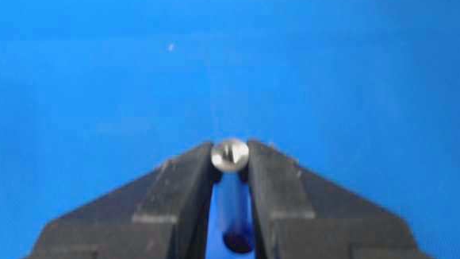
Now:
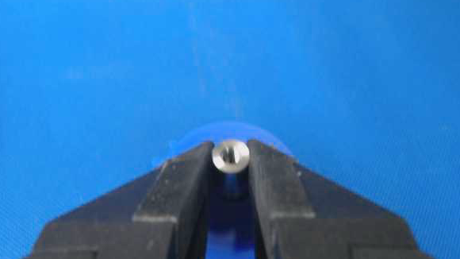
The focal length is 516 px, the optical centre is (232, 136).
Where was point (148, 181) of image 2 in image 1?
on the gripper
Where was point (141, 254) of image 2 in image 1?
on the gripper
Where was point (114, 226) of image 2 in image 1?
on the gripper
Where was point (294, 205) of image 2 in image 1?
on the gripper
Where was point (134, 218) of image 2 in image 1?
on the gripper
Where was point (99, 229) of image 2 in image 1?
on the gripper
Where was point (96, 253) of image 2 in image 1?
on the gripper
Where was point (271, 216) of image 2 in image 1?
on the gripper
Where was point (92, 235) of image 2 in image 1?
on the gripper
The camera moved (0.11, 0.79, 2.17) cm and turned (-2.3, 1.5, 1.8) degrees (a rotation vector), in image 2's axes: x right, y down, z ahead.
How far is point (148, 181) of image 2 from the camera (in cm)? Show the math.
Match in image 1: it moves with the camera, so can't triangulate
Depth by eye ≈ 12.0 cm
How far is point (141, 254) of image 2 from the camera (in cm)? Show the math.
Match in image 1: it moves with the camera, so can't triangulate
Depth by eye ≈ 8.6 cm
